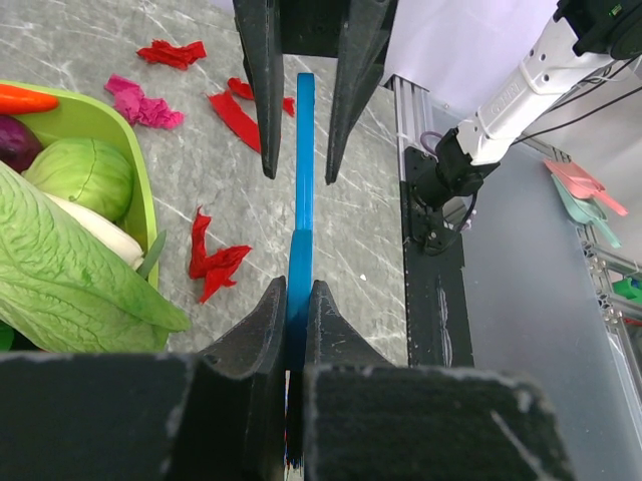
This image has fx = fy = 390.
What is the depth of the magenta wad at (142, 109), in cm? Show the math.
Actual span ≈ 9.7 cm
Edge pixels: (104, 87), (174, 127)
Span in pixels = √((174 − 104)² + (127 − 87)²) = 81 px
Depth = focal length × actual span ÷ span in pixels = 390 × 9.7 ÷ 81 = 46.7 cm
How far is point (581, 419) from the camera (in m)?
0.64
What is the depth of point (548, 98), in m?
0.45
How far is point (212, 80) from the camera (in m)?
0.58
